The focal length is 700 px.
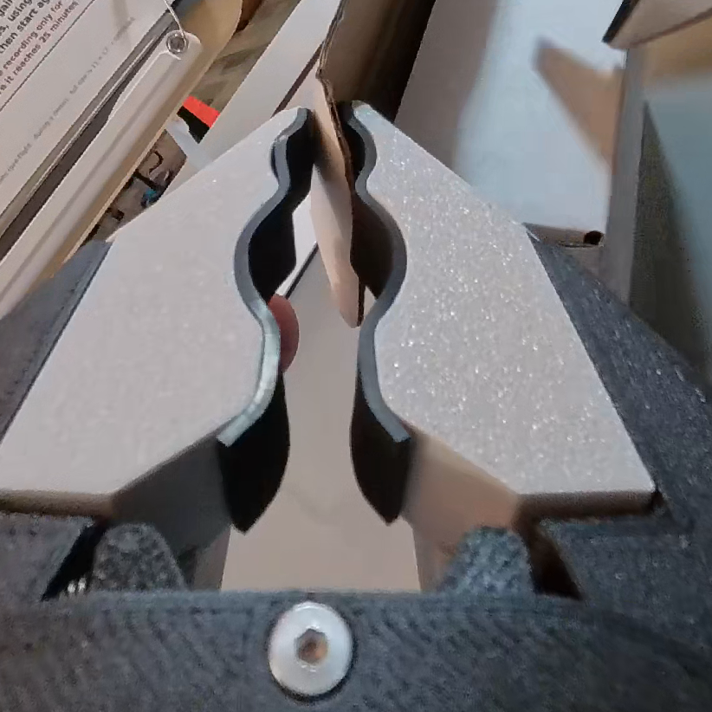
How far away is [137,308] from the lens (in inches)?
3.31

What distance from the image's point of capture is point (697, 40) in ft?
0.89

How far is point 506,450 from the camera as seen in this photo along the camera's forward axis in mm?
74

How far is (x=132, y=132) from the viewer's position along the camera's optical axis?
331mm

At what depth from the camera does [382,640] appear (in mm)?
58

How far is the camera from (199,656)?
57 mm

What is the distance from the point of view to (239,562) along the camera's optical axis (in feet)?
1.09

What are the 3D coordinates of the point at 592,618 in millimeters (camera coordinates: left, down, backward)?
(-17, 18, -60)

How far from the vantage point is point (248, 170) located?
10.5 cm

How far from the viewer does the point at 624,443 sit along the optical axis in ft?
0.25
